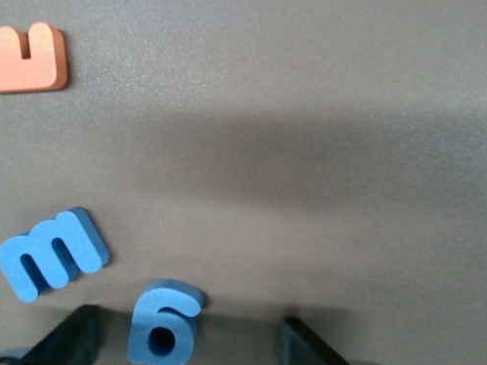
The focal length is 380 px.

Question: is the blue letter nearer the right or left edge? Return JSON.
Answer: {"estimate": "left"}

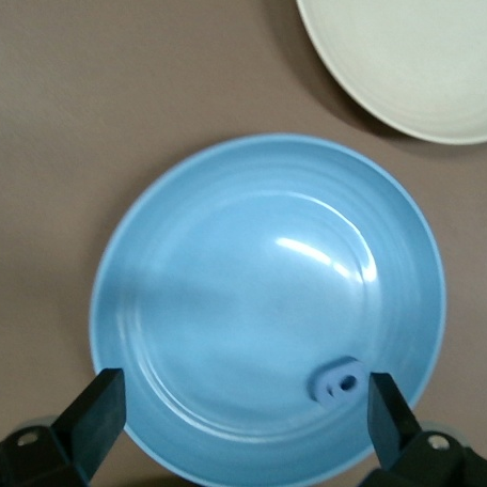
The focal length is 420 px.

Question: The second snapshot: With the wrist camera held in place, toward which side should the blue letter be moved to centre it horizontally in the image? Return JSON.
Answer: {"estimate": "left"}

